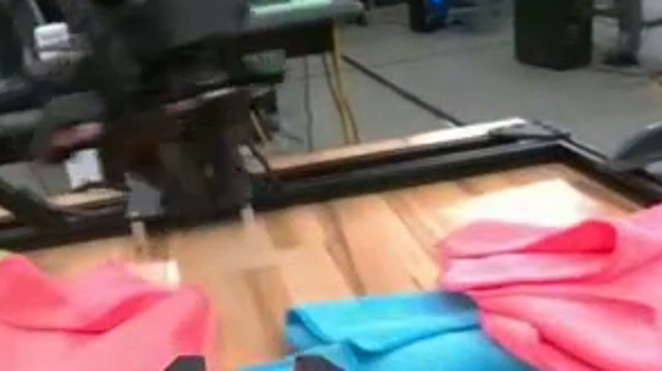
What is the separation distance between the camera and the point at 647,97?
4092mm

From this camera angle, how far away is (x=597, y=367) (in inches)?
15.66

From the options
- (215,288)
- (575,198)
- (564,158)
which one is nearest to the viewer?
(215,288)

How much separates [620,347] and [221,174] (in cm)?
26.4

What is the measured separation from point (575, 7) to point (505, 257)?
4.609 m

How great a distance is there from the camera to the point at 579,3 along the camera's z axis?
15.726 feet

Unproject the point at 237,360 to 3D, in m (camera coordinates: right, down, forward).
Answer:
(-0.061, 0.114, 0.463)

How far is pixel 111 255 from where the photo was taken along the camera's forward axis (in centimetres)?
66.3

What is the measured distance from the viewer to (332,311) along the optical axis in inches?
18.27

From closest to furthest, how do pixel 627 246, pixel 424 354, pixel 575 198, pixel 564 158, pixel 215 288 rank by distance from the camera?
pixel 424 354, pixel 627 246, pixel 215 288, pixel 575 198, pixel 564 158

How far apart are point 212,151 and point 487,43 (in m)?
5.470

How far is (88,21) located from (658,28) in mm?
5065

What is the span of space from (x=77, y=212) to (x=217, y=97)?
0.298 m

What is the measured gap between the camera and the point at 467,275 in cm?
48.8

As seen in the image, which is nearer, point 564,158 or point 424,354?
point 424,354

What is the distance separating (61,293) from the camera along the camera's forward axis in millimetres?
506

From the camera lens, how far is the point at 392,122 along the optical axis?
13.074 feet

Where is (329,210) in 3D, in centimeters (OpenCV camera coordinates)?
(-0.4, 2.4, 71.2)

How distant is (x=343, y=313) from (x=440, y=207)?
9.80 inches

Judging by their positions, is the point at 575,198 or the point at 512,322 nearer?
the point at 512,322

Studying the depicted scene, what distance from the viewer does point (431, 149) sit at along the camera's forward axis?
0.804 metres

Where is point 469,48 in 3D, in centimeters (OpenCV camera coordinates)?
(95.9, -97.9, 568.0)
